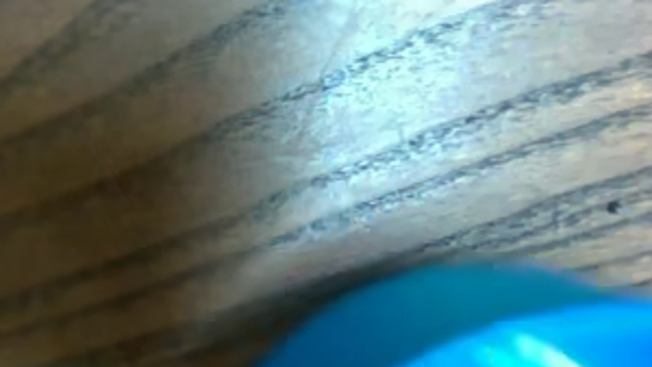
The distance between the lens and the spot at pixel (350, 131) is 11.0 centimeters.
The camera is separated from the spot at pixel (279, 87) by 10.8 centimeters.
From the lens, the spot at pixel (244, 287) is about 11.0 centimeters away.
